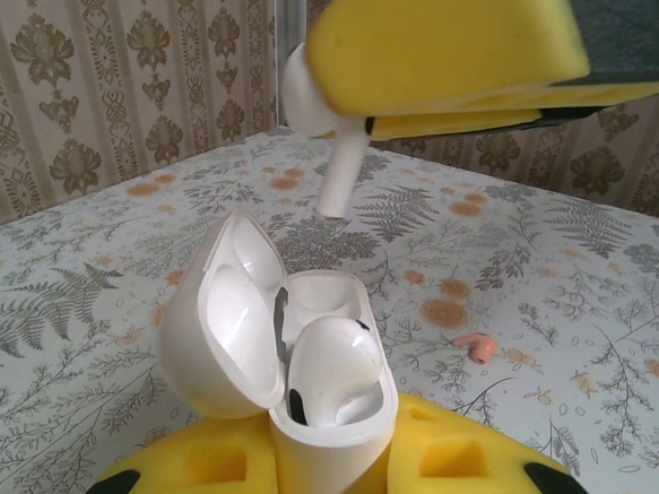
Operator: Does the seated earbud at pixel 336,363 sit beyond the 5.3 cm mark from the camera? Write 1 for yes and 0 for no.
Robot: 1
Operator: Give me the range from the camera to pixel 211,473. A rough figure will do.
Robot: 7 cm
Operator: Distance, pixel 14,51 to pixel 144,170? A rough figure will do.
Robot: 21 cm
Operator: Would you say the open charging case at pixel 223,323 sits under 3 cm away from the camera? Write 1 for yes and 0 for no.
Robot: 0
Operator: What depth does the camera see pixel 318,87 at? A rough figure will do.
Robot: 8 cm
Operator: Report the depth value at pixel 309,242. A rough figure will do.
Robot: 47 cm
